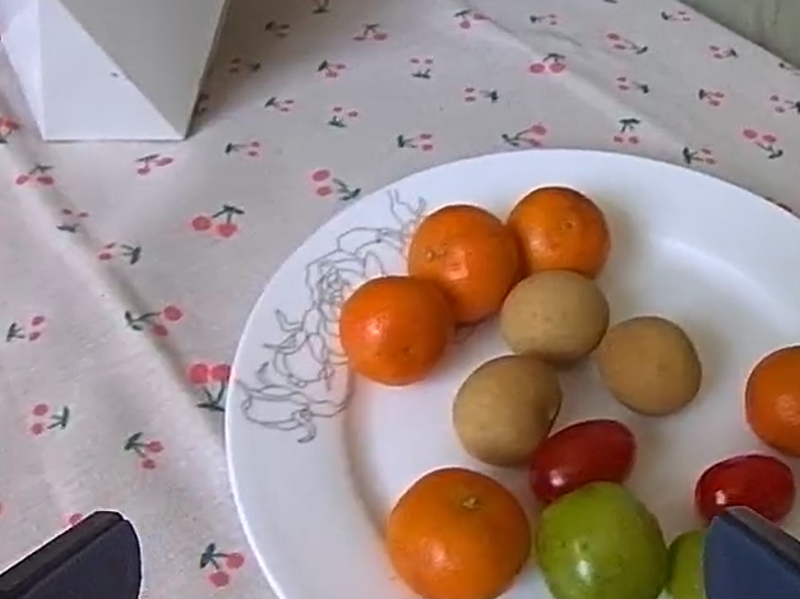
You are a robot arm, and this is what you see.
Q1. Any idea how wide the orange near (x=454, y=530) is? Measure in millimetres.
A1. 32

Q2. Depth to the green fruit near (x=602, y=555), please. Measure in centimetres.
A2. 20.3

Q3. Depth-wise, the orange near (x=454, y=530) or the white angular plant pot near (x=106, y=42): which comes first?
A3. orange

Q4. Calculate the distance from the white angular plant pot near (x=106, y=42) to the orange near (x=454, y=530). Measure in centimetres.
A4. 19.5

